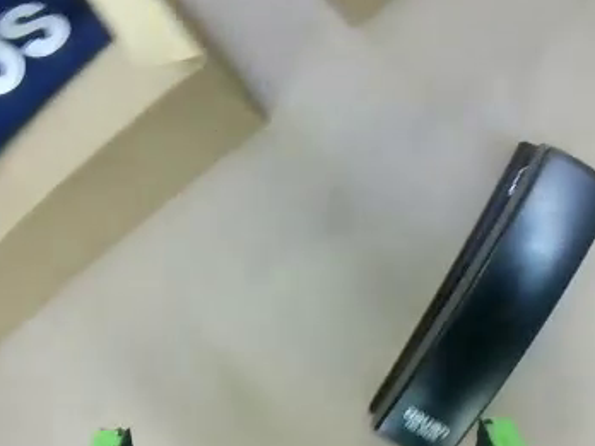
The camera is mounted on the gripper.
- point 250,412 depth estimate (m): 0.239
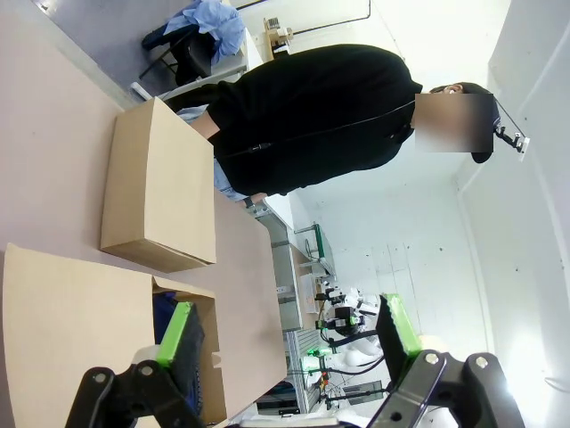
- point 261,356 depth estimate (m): 0.920
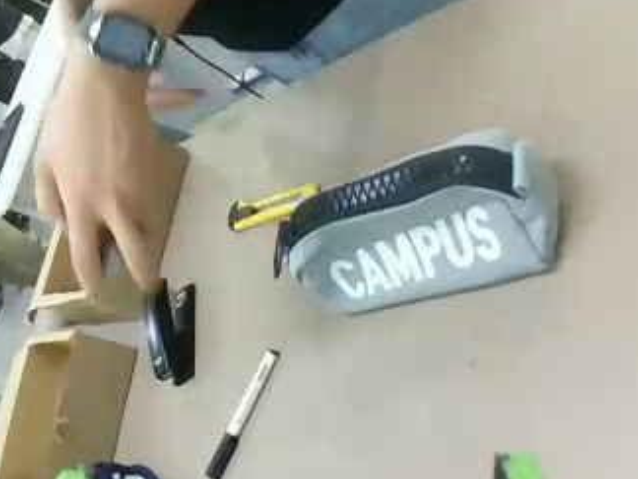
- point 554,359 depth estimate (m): 0.418
